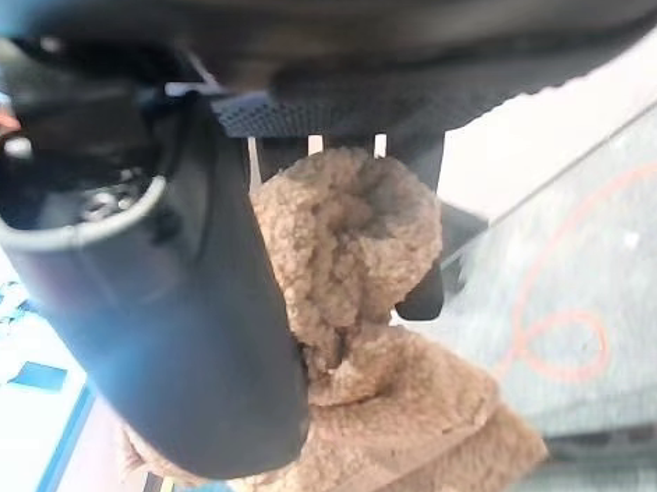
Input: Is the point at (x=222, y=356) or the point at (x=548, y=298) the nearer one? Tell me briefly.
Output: It looks like the point at (x=222, y=356) is nearer.
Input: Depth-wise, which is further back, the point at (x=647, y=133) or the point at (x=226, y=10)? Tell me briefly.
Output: My answer is the point at (x=647, y=133).
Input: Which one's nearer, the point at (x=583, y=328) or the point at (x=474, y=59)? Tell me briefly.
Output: The point at (x=474, y=59), I think.
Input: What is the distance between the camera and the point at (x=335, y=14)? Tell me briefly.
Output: 4.6 centimeters or so.
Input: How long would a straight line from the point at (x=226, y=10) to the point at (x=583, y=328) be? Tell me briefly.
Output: It comes to 33.1 centimeters.
